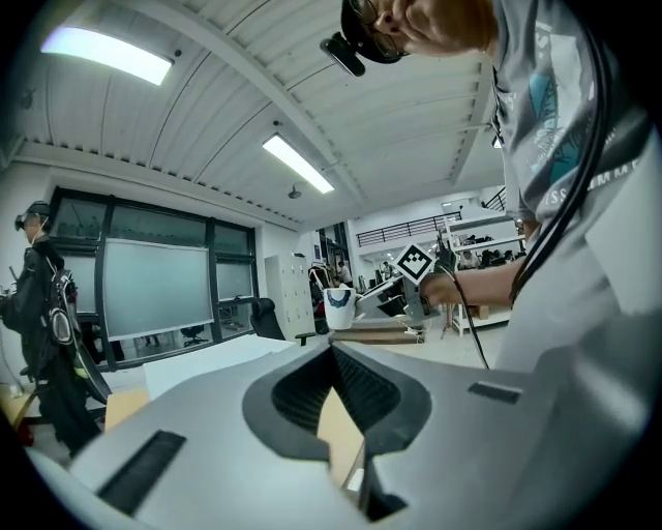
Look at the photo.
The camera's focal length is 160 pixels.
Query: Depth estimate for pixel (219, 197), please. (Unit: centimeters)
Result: 236.5
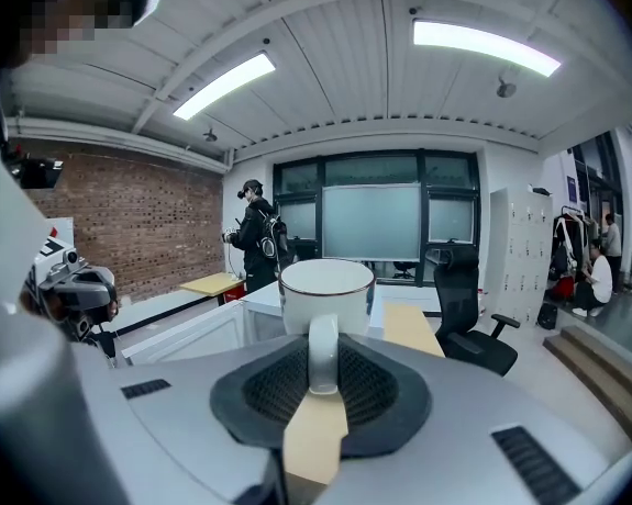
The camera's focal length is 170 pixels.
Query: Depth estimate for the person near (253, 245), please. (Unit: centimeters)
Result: 146.9
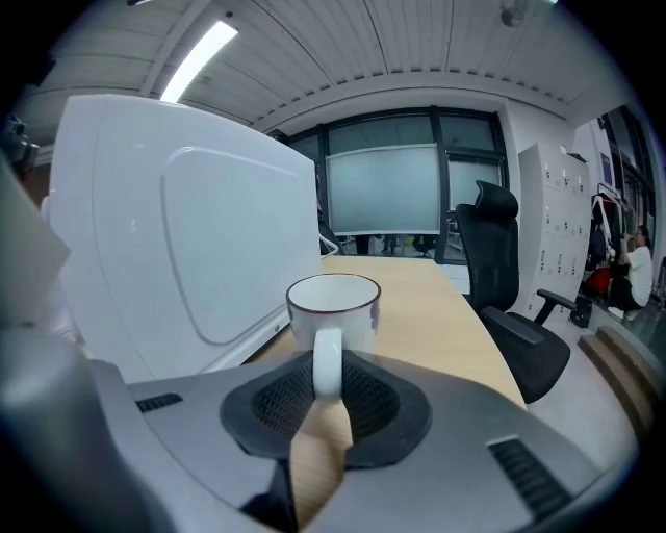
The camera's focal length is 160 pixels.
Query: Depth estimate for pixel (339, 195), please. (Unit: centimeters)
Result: 239.7
